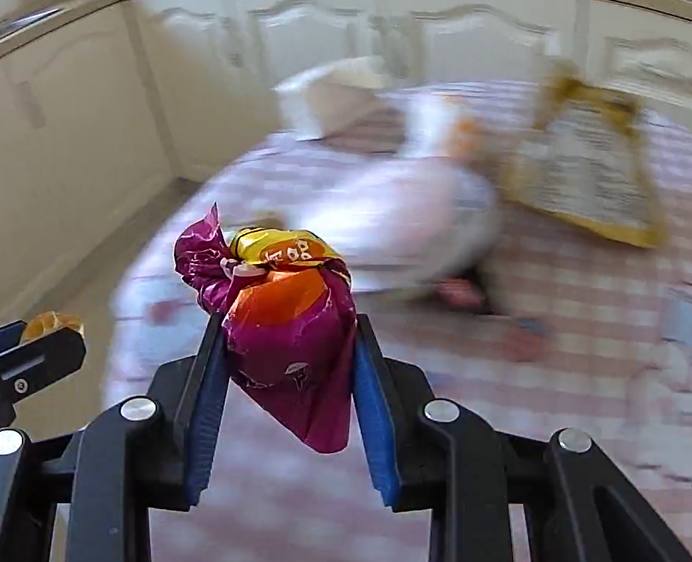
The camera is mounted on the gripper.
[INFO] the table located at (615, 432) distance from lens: 18.2 cm
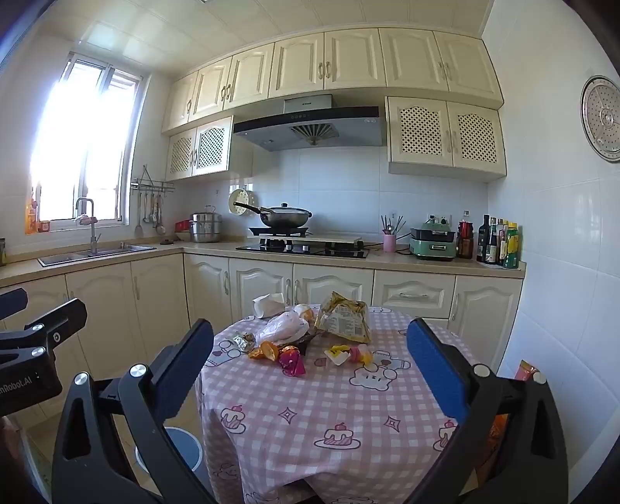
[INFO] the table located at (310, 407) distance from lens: 29.4 cm
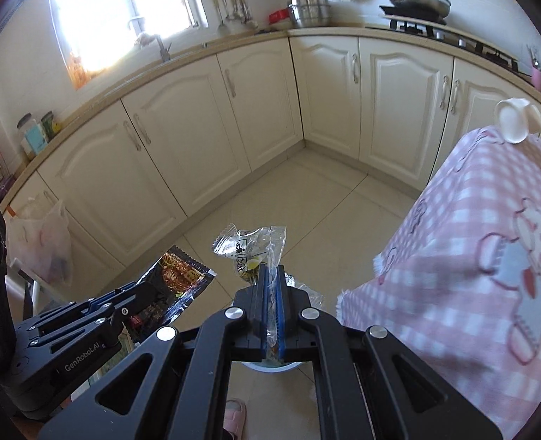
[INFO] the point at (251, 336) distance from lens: 7.2 cm
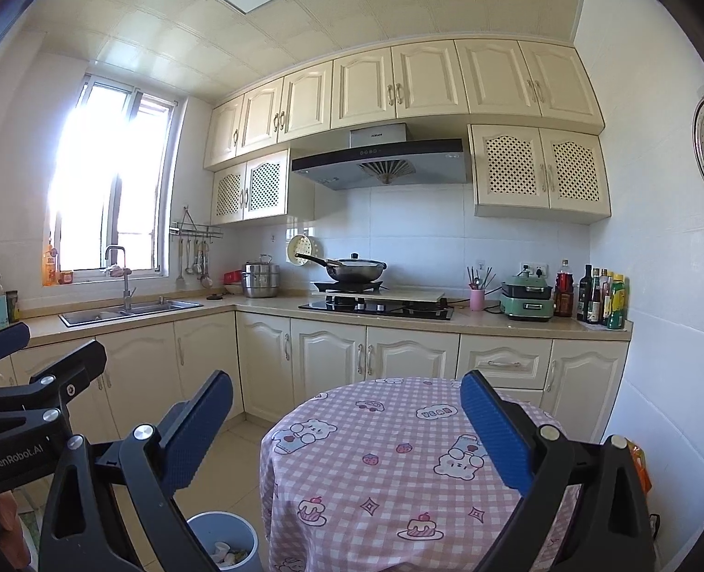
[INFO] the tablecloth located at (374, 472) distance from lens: 37.4 cm
